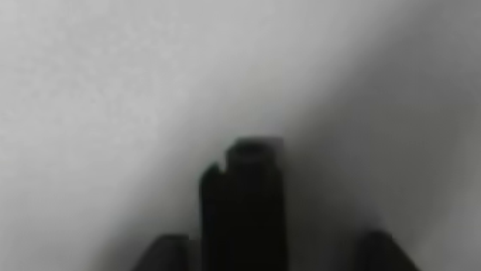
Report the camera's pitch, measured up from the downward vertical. 25°
